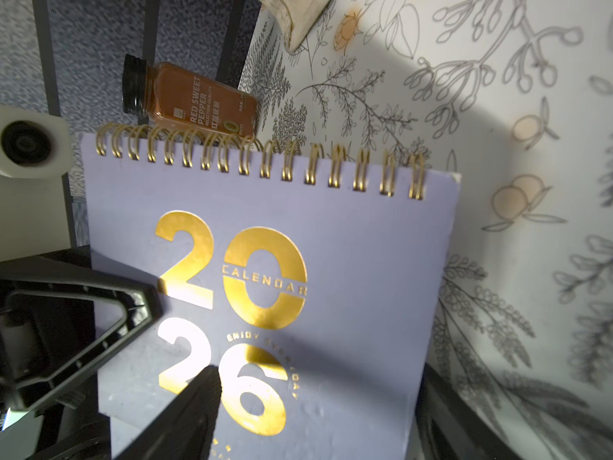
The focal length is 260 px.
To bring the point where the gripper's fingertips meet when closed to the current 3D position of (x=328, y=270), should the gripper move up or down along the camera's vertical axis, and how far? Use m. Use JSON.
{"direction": "up", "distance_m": 0.039}

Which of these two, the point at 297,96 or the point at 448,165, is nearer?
the point at 448,165

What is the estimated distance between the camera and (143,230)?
108 mm

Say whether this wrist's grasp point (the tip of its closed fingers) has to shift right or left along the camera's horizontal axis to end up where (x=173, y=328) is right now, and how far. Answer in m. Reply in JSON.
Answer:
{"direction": "left", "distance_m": 0.060}

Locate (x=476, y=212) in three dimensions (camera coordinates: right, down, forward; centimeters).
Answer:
(5.7, -0.6, 8.4)

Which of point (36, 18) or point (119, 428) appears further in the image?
point (36, 18)

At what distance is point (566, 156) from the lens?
66mm

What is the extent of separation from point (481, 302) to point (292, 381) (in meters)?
0.07

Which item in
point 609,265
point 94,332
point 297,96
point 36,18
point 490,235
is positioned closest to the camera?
point 609,265

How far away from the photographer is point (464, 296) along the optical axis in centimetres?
8.5

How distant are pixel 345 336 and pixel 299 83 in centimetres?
17.0

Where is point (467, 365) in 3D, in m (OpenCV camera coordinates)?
(0.053, 0.042, 0.083)

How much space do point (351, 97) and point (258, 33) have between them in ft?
0.63

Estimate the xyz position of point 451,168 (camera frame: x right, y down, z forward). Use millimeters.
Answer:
(53, -21, 92)

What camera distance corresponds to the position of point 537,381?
0.224 feet

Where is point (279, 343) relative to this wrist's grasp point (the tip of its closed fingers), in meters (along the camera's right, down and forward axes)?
(-0.013, -0.011, 0.003)

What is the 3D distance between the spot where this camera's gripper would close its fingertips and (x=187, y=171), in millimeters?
85

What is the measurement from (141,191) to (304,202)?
67 millimetres

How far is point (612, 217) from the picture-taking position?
59mm

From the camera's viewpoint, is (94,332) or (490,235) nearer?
(490,235)

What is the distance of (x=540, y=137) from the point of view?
7.1cm

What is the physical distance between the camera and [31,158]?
12.7cm

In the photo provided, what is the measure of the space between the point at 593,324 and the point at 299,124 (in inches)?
6.76

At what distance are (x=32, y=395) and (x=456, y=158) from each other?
0.20 m

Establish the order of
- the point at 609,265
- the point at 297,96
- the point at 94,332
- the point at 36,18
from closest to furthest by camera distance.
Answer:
the point at 609,265 < the point at 94,332 < the point at 297,96 < the point at 36,18

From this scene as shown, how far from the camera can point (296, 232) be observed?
0.286ft

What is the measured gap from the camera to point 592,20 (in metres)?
0.06
